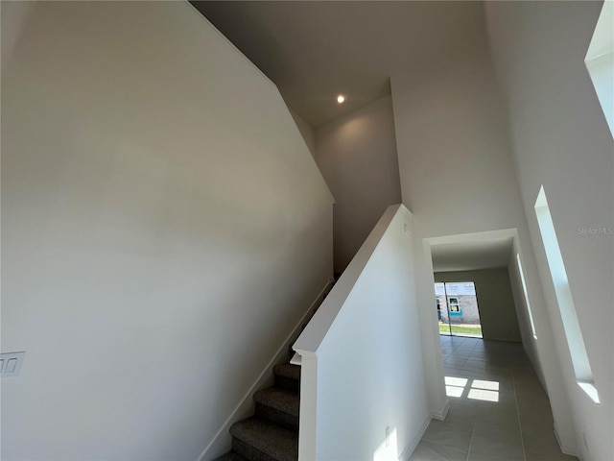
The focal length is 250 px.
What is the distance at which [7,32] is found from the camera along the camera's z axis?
43.3 inches

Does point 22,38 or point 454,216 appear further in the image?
point 454,216

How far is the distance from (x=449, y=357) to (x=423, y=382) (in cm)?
371

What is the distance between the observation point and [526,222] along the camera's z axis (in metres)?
2.54

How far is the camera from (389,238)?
2.42 meters

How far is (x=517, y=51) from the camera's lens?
1887mm

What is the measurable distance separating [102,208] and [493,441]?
3701 mm

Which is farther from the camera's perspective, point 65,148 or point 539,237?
point 539,237

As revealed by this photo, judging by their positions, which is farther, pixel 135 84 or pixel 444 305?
pixel 444 305

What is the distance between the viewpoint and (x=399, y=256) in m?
2.61

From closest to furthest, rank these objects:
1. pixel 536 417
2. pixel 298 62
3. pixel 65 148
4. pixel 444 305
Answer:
1. pixel 65 148
2. pixel 536 417
3. pixel 298 62
4. pixel 444 305

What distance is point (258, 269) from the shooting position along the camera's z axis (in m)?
2.40

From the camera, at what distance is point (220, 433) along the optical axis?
1926 millimetres

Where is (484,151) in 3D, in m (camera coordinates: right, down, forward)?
(2.09, -0.93, 2.93)

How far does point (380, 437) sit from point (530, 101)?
2.57 metres

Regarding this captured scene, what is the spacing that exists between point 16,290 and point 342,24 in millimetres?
4005

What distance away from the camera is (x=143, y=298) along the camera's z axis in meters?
1.62

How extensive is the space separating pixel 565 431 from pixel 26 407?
3805 mm

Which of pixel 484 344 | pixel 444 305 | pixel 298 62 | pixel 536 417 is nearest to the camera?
pixel 536 417

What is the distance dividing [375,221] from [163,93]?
335cm

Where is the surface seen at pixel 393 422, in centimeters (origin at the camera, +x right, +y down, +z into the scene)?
(69, 151, 197)

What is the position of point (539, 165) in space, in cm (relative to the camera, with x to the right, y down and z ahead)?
(162, -45, 173)

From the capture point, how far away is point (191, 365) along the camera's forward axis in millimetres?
1809
